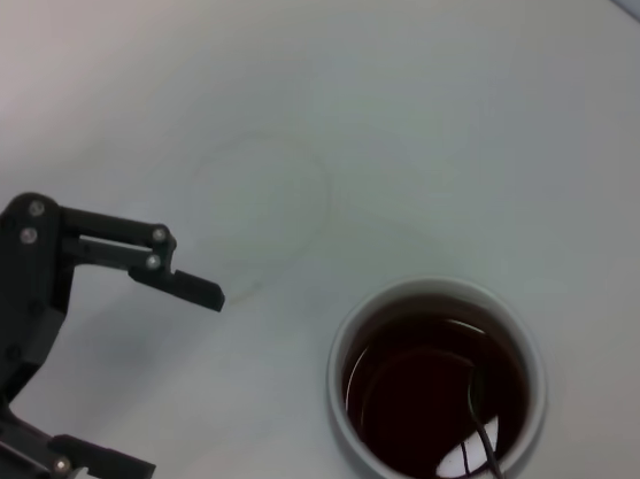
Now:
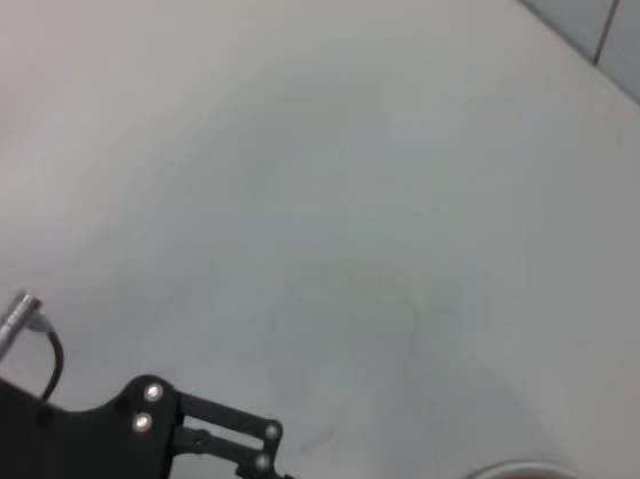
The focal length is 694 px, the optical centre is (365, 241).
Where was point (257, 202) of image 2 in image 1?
[172, 66]
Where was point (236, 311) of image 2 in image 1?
[158, 174]
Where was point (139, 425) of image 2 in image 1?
[25, 238]
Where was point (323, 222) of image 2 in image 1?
[239, 80]
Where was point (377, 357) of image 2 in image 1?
[299, 206]
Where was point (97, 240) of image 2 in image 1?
[12, 116]
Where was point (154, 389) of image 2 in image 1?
[36, 206]
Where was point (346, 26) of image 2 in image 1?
out of view
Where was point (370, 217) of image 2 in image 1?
[286, 72]
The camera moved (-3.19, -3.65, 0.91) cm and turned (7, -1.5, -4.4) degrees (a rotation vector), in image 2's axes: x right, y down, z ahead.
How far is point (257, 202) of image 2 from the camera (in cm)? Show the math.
Match in image 1: (172, 66)
Lens distortion: small
With the camera's turn undone = (172, 66) rotated by (-7, 1.5, 4.4) degrees = (206, 142)
Disparity in y = 142 - 202 = -60 px
Pixels from centre = 142 - 241 = -99 px
Depth = (focal length * move down - pixels from centre * move ahead) / disparity = (694 * (-3.65) - (-99) * 0.91) / (-60) = (-2533.1 - (-90.09)) / (-60) = -2443.01 / (-60) = 40.7 cm
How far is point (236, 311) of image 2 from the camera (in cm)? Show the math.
Match in image 1: (158, 174)
Lens distortion: small
With the camera's turn undone = (158, 174) rotated by (-7, 1.5, 4.4) degrees = (181, 244)
Disparity in y = 244 - 311 = -67 px
Pixels from centre = 244 - 241 = 3 px
Depth = (focal length * move down - pixels from centre * move ahead) / disparity = (694 * (-3.65) - 3 * 0.91) / (-67) = (-2533.1 - 2.73) / (-67) = -2535.83 / (-67) = 37.8 cm
